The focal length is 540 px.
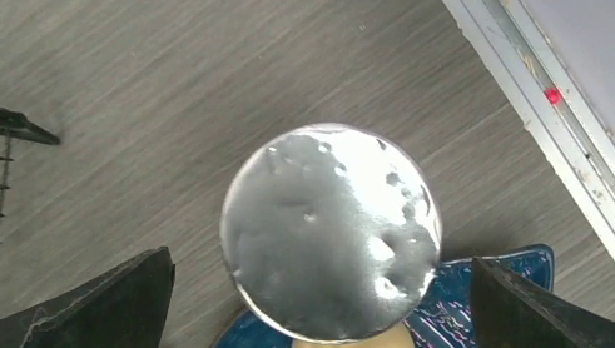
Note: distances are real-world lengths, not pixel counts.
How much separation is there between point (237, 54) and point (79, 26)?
3.43 inches

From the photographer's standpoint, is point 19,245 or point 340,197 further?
point 19,245

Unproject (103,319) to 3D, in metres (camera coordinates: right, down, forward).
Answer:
(-0.039, 0.028, 0.105)

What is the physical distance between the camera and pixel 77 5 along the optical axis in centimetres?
30.0

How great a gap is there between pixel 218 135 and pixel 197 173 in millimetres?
23

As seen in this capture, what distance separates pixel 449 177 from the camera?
280mm

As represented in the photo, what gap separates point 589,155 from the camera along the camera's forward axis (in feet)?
0.97

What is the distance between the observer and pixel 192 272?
290mm

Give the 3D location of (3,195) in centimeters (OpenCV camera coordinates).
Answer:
(-16.5, 1.2, 30.0)

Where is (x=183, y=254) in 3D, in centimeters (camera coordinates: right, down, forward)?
(-6.6, 4.4, 29.1)

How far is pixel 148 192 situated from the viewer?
294 millimetres

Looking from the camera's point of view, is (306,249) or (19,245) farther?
(19,245)

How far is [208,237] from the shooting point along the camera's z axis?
11.42 inches

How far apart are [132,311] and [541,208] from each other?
0.22 m

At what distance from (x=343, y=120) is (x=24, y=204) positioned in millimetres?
179

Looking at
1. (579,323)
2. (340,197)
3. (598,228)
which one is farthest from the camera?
(598,228)

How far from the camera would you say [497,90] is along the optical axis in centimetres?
27.9

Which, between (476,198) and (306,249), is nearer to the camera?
(306,249)

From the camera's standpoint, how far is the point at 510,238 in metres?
0.28

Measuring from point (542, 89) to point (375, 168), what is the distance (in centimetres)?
20.1

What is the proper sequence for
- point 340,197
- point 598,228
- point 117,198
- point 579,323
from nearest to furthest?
point 579,323 → point 340,197 → point 598,228 → point 117,198

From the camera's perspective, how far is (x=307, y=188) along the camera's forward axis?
5.29 inches

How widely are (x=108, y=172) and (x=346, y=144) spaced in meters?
0.20
